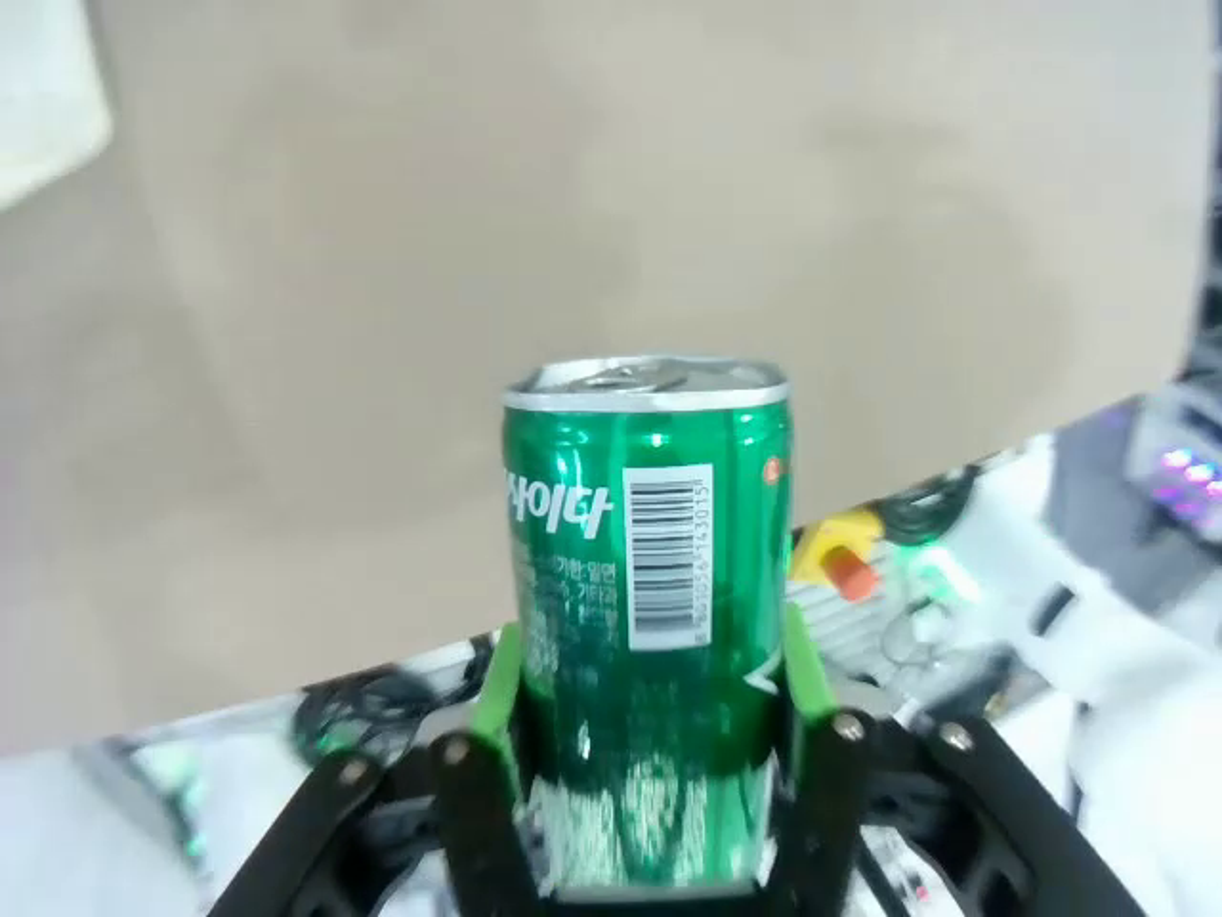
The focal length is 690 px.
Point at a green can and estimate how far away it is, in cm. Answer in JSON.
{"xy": [646, 463], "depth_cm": 10.0}
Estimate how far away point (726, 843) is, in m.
0.12
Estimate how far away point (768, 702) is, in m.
0.12
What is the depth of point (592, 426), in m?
0.10
